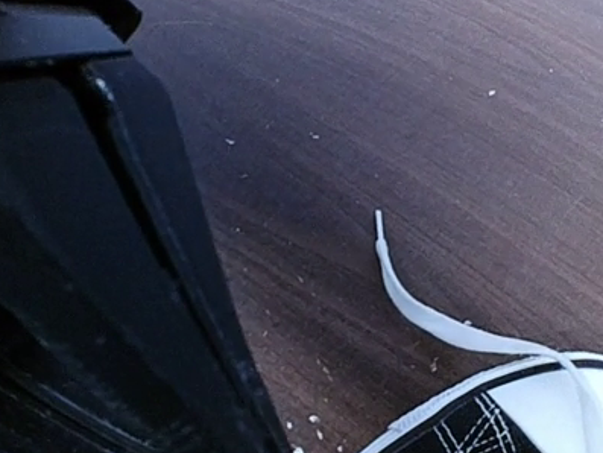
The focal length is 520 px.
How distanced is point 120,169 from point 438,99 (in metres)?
0.260

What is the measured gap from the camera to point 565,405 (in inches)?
6.01

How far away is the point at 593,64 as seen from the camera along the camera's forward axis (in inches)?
12.01

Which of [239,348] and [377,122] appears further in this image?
[377,122]

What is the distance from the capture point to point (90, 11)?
0.286ft

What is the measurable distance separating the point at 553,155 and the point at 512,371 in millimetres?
145

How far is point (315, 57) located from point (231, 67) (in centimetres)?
5.5

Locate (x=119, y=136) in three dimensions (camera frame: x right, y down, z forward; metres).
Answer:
(-0.023, -0.012, 0.063)

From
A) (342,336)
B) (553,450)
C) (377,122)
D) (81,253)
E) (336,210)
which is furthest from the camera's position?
(377,122)

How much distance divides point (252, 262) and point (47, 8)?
0.177 m

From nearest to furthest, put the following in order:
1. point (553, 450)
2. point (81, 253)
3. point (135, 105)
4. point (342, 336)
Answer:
point (81, 253) < point (135, 105) < point (553, 450) < point (342, 336)

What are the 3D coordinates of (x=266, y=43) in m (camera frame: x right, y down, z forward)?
(-0.023, -0.124, 0.336)

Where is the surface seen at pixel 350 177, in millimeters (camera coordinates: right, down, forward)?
(25, -25, 265)

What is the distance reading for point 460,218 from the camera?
246 mm

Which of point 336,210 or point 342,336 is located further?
point 336,210

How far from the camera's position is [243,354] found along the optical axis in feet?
0.246

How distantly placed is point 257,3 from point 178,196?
336 millimetres

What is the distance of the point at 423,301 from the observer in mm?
224

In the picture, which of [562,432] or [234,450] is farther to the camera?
[562,432]

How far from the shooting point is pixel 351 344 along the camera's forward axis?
216mm

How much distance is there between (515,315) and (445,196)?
2.77 inches

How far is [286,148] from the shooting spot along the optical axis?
0.280m

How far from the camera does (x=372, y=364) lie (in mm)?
210
